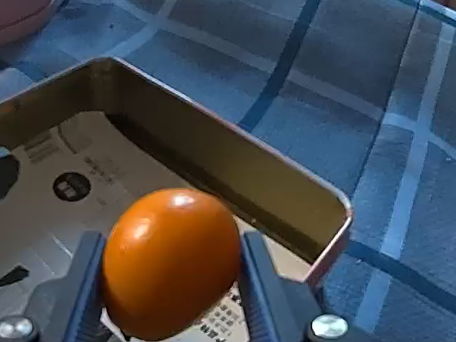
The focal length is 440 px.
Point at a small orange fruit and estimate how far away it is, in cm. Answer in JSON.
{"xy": [171, 258], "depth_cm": 9.7}
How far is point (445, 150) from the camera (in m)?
0.24
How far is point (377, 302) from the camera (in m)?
0.17
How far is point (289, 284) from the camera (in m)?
0.09
